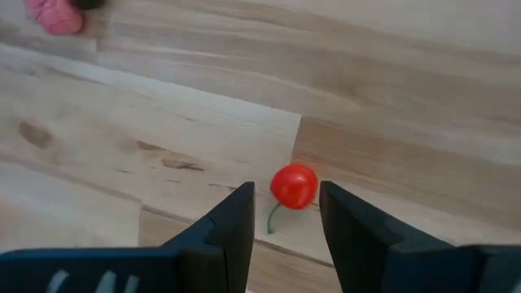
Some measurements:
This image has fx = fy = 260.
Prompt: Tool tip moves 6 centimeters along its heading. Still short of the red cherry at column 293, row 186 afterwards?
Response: No.

